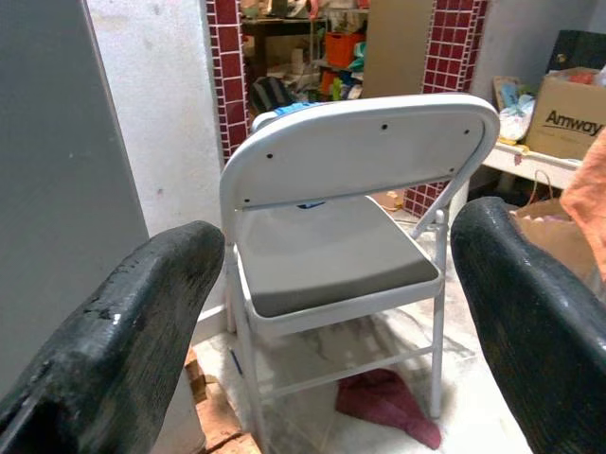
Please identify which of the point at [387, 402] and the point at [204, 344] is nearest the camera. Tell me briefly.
It looks like the point at [387, 402] is nearer.
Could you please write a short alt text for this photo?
A robot gripper's two dark fingers frame a folding chair in a cluttered indoor space.
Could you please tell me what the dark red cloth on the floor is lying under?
The folding chair
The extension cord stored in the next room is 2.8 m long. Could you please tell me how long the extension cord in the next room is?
2.8 m
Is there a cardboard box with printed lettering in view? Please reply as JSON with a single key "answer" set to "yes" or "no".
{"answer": "yes"}
